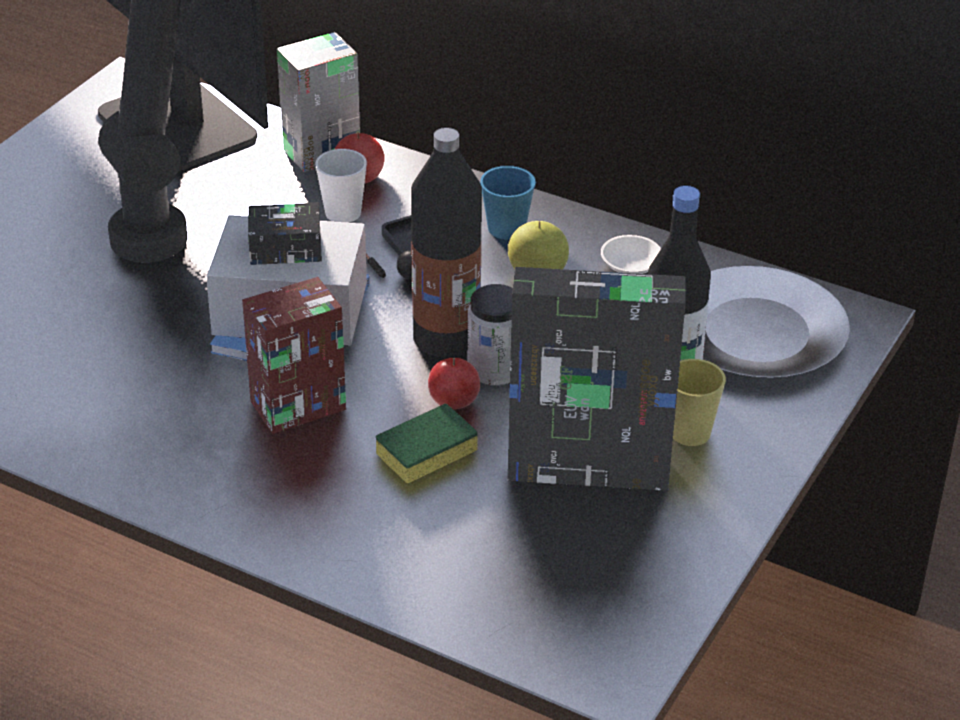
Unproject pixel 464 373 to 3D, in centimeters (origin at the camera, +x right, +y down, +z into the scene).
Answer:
(-1.9, 1.7, 247.8)

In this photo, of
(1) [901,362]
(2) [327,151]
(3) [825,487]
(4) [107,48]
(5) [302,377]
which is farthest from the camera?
(4) [107,48]

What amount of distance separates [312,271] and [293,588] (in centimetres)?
46.3

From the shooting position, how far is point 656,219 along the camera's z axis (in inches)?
129.40

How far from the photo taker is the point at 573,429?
2.35 meters

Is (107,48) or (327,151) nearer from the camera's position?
(327,151)

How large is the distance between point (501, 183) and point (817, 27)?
1.763 ft

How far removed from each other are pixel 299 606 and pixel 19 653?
4.239 ft

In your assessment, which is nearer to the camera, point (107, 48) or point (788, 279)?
point (788, 279)

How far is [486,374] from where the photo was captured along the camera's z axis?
2531mm

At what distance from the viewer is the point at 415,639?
2208 millimetres

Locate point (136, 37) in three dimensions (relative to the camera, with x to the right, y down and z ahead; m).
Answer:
(-0.440, -0.413, 2.572)

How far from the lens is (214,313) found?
2.58 metres

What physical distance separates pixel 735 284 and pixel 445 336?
41.5 centimetres

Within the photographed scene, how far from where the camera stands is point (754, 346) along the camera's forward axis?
2.61 meters

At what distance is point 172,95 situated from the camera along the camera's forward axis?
300.0 centimetres

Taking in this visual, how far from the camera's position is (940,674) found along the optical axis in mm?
3392
